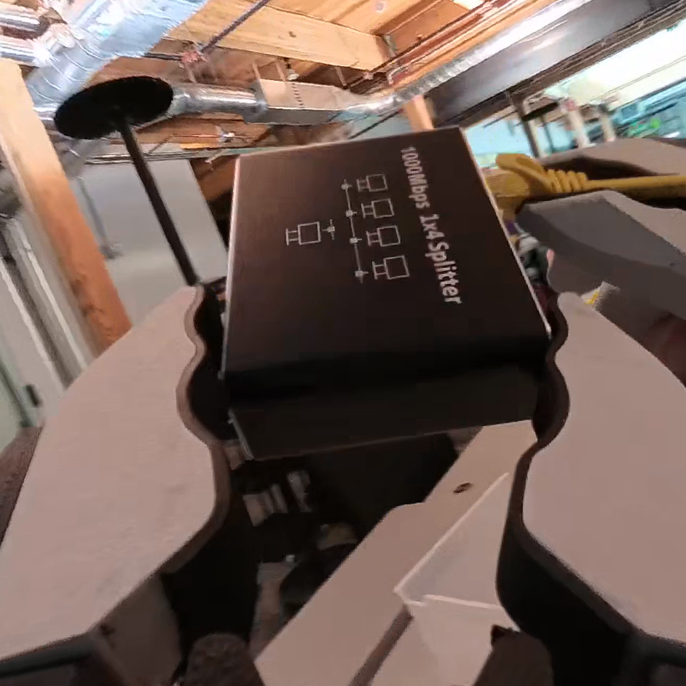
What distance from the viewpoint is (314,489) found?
2.872 meters

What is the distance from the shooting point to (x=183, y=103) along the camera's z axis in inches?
173.06

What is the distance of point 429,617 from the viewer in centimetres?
49.7

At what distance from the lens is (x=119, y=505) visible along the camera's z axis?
0.258 ft

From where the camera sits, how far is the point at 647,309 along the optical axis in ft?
0.535

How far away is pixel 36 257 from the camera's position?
4804mm

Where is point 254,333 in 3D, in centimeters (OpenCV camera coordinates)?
(-1.7, -0.2, 11.8)

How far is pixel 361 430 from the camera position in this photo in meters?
0.124

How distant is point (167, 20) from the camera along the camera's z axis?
9.888ft

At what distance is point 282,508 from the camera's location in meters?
3.099
